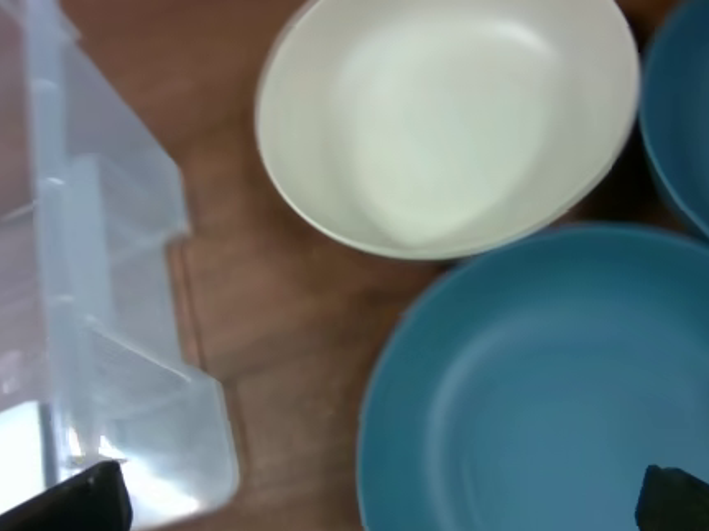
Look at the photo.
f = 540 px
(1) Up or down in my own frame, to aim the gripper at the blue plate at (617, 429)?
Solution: It's down in the gripper's frame.
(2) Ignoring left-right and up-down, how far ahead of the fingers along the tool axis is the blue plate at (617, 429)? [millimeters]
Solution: About 132 millimeters along the axis.
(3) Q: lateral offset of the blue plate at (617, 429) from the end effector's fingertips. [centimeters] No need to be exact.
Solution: Best guess: 10 centimeters to the right.
